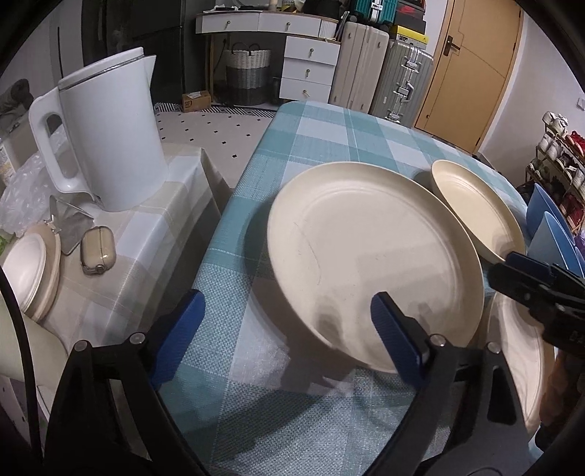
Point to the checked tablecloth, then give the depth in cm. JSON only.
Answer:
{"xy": [318, 132], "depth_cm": 37.7}

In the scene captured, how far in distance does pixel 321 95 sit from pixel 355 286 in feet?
5.642

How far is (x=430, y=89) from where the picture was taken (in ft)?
5.198

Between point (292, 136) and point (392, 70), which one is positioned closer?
point (292, 136)

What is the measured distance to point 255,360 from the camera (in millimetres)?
141

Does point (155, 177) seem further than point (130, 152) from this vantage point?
Yes

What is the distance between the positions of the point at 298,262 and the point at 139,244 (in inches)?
10.54

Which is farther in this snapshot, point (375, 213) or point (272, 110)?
point (272, 110)

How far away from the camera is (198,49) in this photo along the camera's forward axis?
4.358 feet

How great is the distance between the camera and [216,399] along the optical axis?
11.6 cm

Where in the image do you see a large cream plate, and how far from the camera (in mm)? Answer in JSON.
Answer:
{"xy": [369, 256], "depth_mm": 203}

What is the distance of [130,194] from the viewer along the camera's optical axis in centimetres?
32.4

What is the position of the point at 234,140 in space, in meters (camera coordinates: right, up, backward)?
(-0.338, 0.578, -1.356)

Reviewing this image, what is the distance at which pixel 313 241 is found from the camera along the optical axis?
0.204m

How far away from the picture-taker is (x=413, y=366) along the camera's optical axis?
0.062 meters

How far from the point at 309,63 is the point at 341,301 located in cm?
174.0

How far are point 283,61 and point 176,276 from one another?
185.7 centimetres

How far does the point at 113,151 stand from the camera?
26.0 cm

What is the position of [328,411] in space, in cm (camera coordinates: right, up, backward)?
(3.0, -13.0, -11.9)
